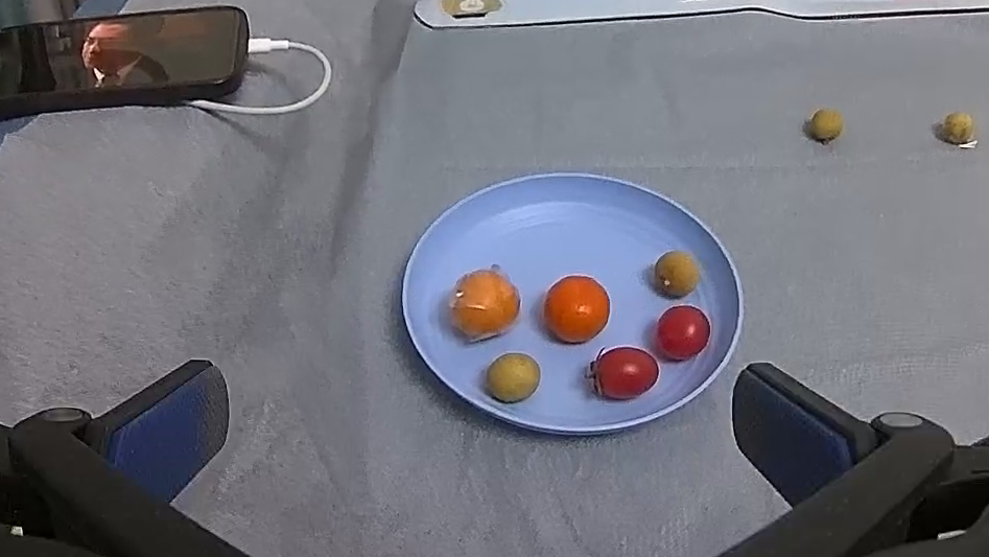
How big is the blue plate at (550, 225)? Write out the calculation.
True span ≈ 19.6 cm
Endpoints: (403, 304), (742, 304)
Span in pixels = 742 - 403 = 339 px
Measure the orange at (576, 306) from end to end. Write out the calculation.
True span ≈ 3.8 cm
Endpoints: (576, 275), (576, 343)
Span in pixels = 343 - 275 = 68 px
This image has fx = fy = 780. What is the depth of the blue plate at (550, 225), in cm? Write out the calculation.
Distance = focal length * true span / span in pixels = 780 * 19.6 / 339 = 45.1 cm
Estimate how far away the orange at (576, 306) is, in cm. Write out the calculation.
Distance = focal length * true span / span in pixels = 780 * 3.8 / 68 = 43.6 cm
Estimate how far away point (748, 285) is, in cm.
47.2
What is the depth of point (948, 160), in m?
0.547
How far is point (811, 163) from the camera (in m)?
0.554
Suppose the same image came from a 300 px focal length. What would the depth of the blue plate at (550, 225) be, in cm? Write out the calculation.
Distance = focal length * true span / span in pixels = 300 * 19.6 / 339 = 17.3 cm
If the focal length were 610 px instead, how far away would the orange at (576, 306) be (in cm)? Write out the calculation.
Distance = focal length * true span / span in pixels = 610 * 3.8 / 68 = 34.1 cm
